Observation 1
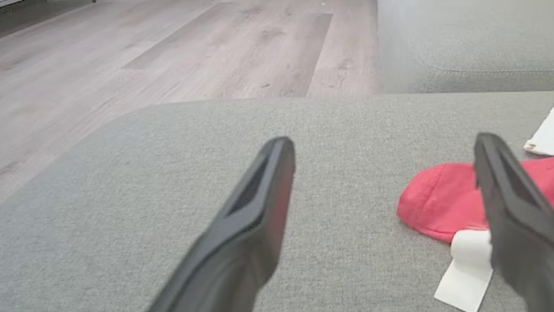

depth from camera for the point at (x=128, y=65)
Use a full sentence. The distance between the camera and the point at (x=128, y=65) comes out to 190.1 cm.
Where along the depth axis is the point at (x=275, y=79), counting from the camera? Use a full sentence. The distance between the lens and the point at (x=275, y=79) is 165.6 cm.
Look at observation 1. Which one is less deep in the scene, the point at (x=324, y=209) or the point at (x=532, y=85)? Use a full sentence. Of the two, the point at (x=324, y=209) and the point at (x=532, y=85), the one nearest the camera is the point at (x=324, y=209).
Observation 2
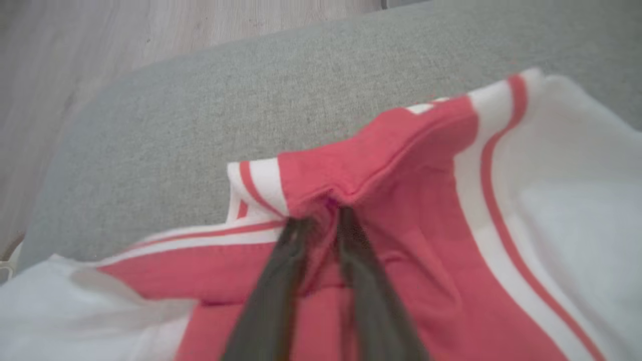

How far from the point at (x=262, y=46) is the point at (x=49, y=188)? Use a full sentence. A string stretched from the point at (x=49, y=188) to the point at (x=262, y=46) would measure 16.3 cm.
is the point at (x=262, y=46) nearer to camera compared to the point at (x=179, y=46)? yes
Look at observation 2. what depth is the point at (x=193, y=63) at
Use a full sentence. The distance between the camera and the point at (x=193, y=63) comes out to 16.2 cm.
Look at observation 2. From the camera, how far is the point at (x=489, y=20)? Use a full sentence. The point at (x=489, y=20) appears at a camera distance of 12.8 cm.
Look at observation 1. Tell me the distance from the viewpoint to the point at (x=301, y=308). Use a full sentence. The camera sees the point at (x=301, y=308) at a depth of 26.8 cm.
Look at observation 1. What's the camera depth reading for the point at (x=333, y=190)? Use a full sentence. The depth of the point at (x=333, y=190) is 35.2 cm.
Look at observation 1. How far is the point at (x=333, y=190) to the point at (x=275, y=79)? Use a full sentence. distance from the point at (x=333, y=190) to the point at (x=275, y=79) is roughly 133.9 cm
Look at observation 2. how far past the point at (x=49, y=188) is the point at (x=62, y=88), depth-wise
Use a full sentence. Along the viewing axis, the point at (x=62, y=88) lies beyond the point at (x=49, y=188) by 58.0 cm.
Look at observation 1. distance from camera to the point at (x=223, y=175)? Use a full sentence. The point at (x=223, y=175) has a depth from the camera of 39.9 cm.
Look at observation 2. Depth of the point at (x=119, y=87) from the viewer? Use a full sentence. The point at (x=119, y=87) has a depth from the camera of 17.3 cm.
